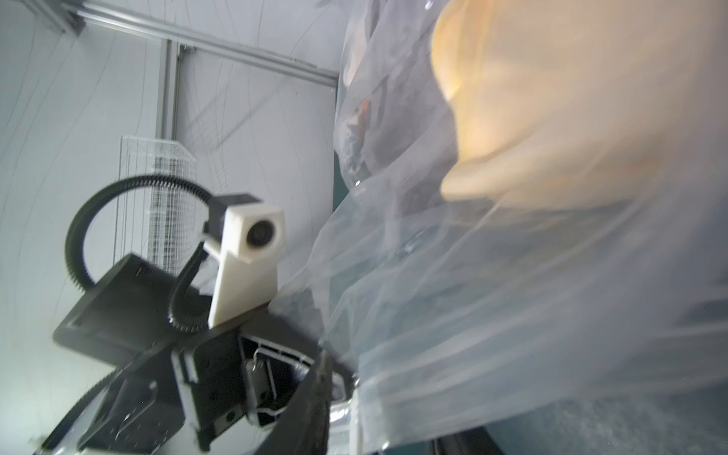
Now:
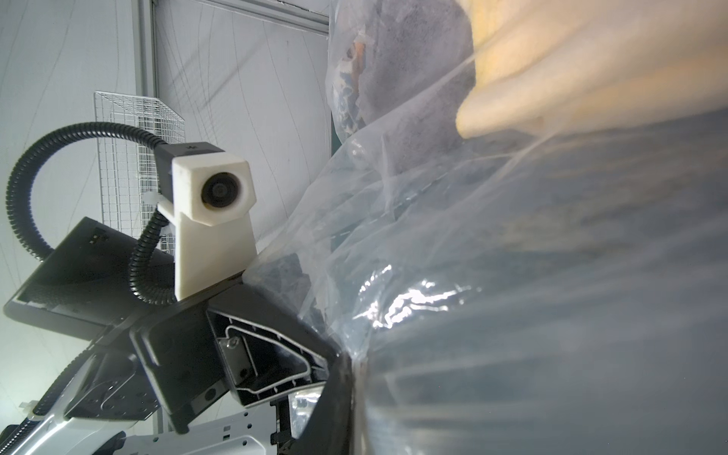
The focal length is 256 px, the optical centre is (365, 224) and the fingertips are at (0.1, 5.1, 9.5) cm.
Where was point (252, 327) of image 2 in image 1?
[278, 351]
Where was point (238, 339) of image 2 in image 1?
[262, 363]
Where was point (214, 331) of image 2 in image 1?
[243, 355]
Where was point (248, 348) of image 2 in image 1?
[271, 371]
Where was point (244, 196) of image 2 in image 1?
[277, 238]
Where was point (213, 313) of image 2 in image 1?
[243, 338]
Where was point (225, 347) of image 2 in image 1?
[251, 370]
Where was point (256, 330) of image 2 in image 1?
[281, 354]
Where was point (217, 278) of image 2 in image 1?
[246, 307]
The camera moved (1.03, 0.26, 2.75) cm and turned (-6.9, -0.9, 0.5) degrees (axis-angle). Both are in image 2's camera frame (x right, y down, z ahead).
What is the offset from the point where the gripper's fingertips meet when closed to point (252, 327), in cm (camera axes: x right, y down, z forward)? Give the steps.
In image 1: (278, 351)
Lens distortion: small
Without the rotation = (278, 351) rotated by (6.9, 0.9, -0.5) degrees = (288, 315)
Disparity in x = 288 - 252 = 36 px
Pixels from centre = 288 - 365 = -77 px
Depth = (focal length × move right - pixels from centre × move ahead) / disparity = (256 × 1.03 - (-77) × 2.75) / 36 = (263.68 - (-211.75)) / 36 = 475.43 / 36 = 13.2 cm
Right of the camera ≈ -5.9 cm
Down from the camera ≈ 5.0 cm
Offset = (right, down, depth) - fingertips = (-5.9, 5.0, 13.2) - (0.1, 5.1, 9.5) = (-6.0, -0.1, 3.7) cm
Between the fingers? no
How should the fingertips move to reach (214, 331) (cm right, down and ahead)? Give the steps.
In image 1: (243, 355)
Lens distortion: small
Without the rotation = (243, 355) rotated by (6.9, 0.9, -0.5) degrees = (255, 318)
Disparity in x = 255 - 214 = 41 px
Pixels from centre = 255 - 365 = -110 px
Depth = (focal length × move right - pixels from centre × move ahead) / disparity = (256 × 1.03 - (-110) × 2.75) / 41 = (263.68 - (-302.5)) / 41 = 566.18 / 41 = 13.8 cm
Right of the camera ≈ -8.2 cm
Down from the camera ≈ 5.4 cm
Offset = (right, down, depth) - fingertips = (-8.2, 5.4, 13.8) - (0.1, 5.1, 9.5) = (-8.3, 0.3, 4.3) cm
Between the fingers? no
